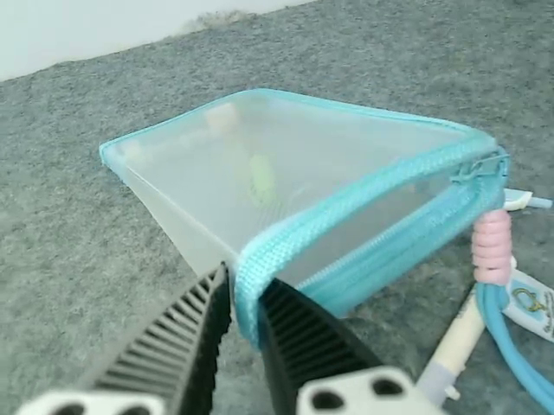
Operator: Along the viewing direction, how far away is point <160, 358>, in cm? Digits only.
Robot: 8.5
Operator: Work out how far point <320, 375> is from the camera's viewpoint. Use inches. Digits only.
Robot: 3.2
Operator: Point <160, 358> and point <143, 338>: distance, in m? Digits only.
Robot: 0.008
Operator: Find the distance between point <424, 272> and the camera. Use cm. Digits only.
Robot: 20.5
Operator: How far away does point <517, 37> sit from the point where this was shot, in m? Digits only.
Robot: 0.321
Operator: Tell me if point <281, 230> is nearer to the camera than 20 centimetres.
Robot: Yes.
